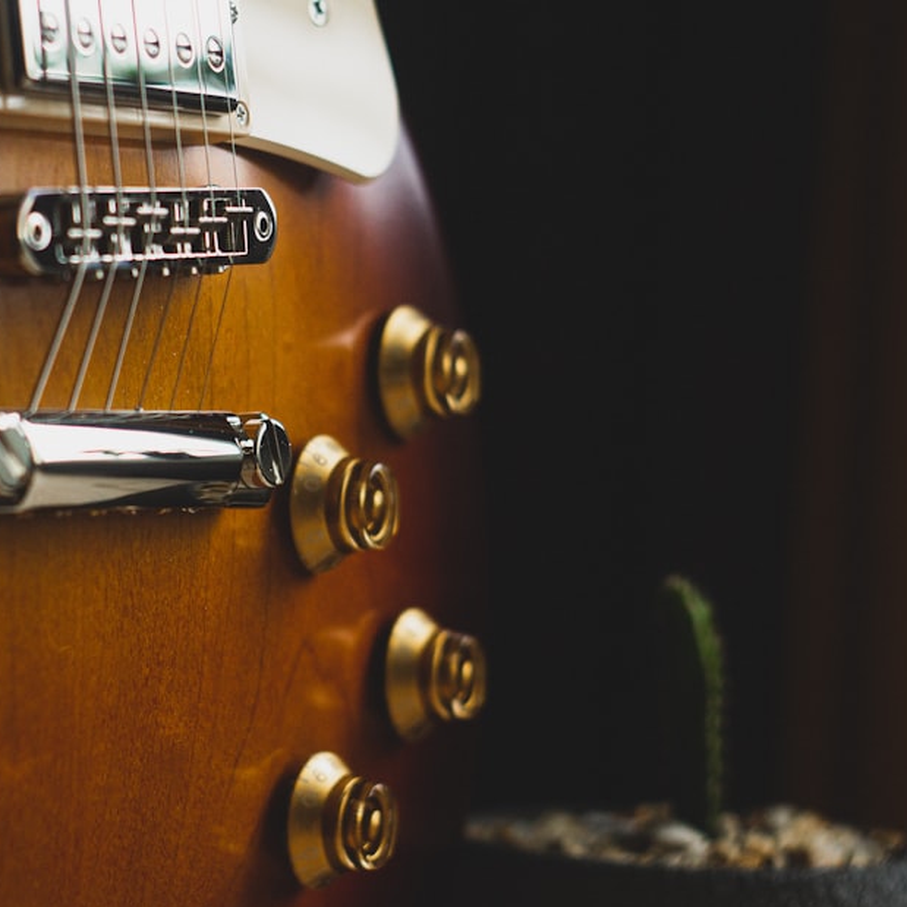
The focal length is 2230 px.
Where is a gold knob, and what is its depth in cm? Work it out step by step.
Pixel: (340, 504)
Endpoints: (333, 438), (343, 557)
Size in pixels = sqrt((343 - 333)**2 + (557 - 438)**2) = 119 px
Physical size ~ 2.6 cm
Distance = focal length * physical size / size in pixels = 2230 * 2.6 / 119 = 48.7 cm
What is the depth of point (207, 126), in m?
0.444
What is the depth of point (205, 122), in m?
0.443
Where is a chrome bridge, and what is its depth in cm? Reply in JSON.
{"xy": [101, 460], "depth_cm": 40.0}
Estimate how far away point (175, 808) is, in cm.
44.5
